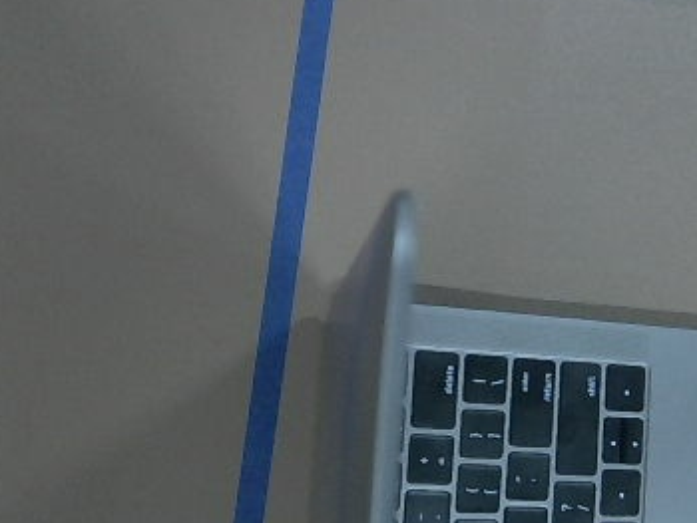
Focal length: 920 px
**Question:** how far away is the point at [40, 239] from the camera in this shot
Use cm.
**Answer:** ~29.2 cm.

**Question:** Along the viewing direction, how far away is the point at [40, 456]? Use cm.
**Answer:** ~28.5 cm.

**Question:** how about the point at [427, 470], is it farther than 45 cm from the camera
(Y/N)
**Answer:** N.

**Question:** Estimate the depth separation of the point at [502, 118] relative to the point at [4, 358]. Use cm.
**Answer:** ~5.2 cm.

**Question:** distance camera the point at [616, 384]
Use cm.
**Answer:** ~32.2 cm.

**Question:** Can you tell if the point at [265, 450] is more than 10 cm away from the camera? (Y/N)
**Answer:** Y.

**Question:** Quick check: how far is the point at [40, 456] from the point at [616, 384]? Use cm.
**Answer:** ~19.4 cm.

**Question:** What's the spatial distance between the point at [4, 358] and the point at [427, 470]? Use cm.
**Answer:** ~13.7 cm.

